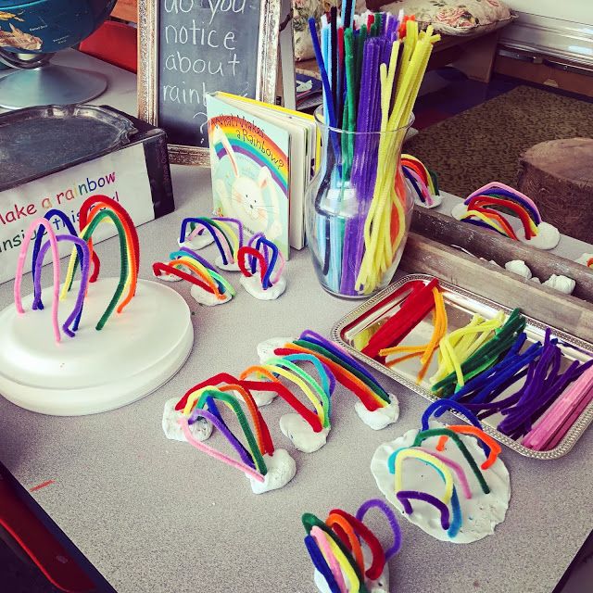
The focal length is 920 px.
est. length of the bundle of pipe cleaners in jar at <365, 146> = 11.3 inches.
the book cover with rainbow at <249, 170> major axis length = 8.2 inches.
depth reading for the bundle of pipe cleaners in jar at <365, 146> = 36.6 inches.
